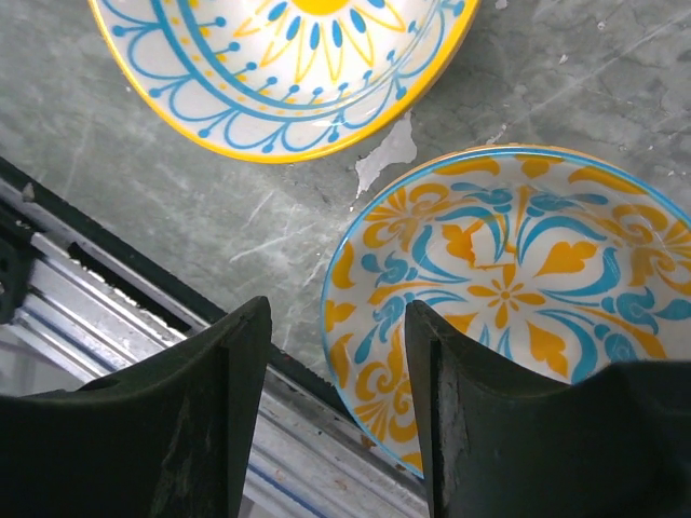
How much distance separates the camera from pixel (573, 236) (centimetres)? Answer: 15.2
Which sits closer to the camera, the metal rail at (109, 313) or the yellow-teal bowl at (293, 65), in this frame? Answer: yellow-teal bowl
which is deeper the blue-orange floral bowl at (518, 281) or pixel (209, 277) Answer: pixel (209, 277)
Who's farther from the camera here, pixel (50, 348) or pixel (134, 398)? Answer: pixel (50, 348)
How far is pixel (15, 177) from me, looking through this camera (centimetres)? Answer: 25.9
I want to know how far pixel (598, 130) is from the camera. (Unit: centimetres) Answer: 16.2
What's the spatial distance between the blue-orange floral bowl at (518, 281) and the metal rail at (109, 313) (centimetres)? Answer: 24.1
Distance from pixel (15, 177) to the yellow-teal bowl at (293, 65) (centimetres)? Answer: 21.3
